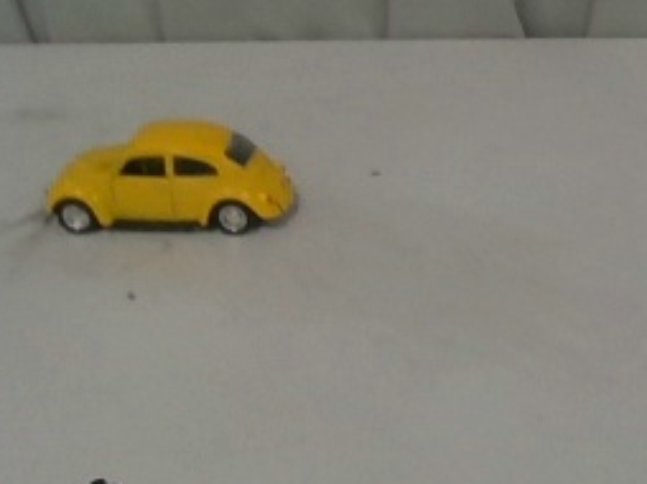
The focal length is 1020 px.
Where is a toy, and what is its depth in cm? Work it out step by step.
Pixel: (189, 171)
Edge pixels: (59, 178), (289, 178)
Size in the image = 289 - 59 = 230 px
True size ~ 11.0 cm
Depth = focal length * true size / size in the image = 1020 * 11.0 / 230 = 48.8 cm
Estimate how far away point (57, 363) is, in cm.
42.5
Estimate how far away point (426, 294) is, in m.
0.466
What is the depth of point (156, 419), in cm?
39.5
